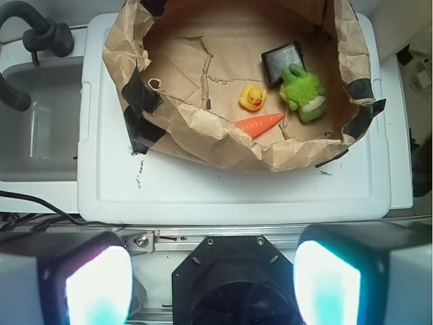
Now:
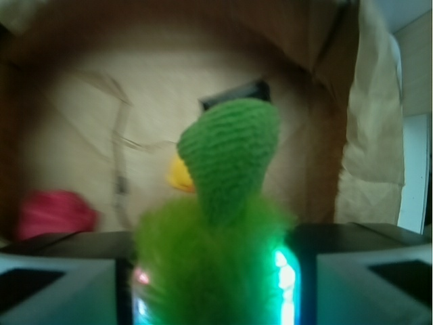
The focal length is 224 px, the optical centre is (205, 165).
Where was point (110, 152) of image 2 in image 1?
[201, 84]
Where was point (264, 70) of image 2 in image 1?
[293, 36]
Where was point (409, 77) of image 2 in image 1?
[380, 38]
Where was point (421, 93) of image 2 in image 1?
[387, 44]
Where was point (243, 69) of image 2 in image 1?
[280, 36]
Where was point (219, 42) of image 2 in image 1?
[266, 21]
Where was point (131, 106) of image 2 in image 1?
[214, 58]
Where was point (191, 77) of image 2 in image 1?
[250, 41]
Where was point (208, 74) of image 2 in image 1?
[260, 39]
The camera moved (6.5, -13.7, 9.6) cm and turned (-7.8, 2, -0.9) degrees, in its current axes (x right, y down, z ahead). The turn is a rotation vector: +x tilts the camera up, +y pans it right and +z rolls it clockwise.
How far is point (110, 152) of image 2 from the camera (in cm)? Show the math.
Match in image 1: (201, 84)
Lens distortion: small
Corrected for the turn = (201, 84) rotated by (7.8, -2, 0.9) degrees = (194, 47)
Disparity in y = 47 - 152 = -105 px
Pixels from centre = 47 - 165 = -118 px
Depth = (focal length * move down - pixels from centre * move ahead) / disparity = (224 * (-13.7) - (-118) * 9.6) / (-105) = (-3068.8 - (-1132.8)) / (-105) = -1936 / (-105) = 18.4 cm
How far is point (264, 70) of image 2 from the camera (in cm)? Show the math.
Match in image 1: (293, 36)
Lens distortion: too large to triangulate
Depth by eye: about 17.8 cm
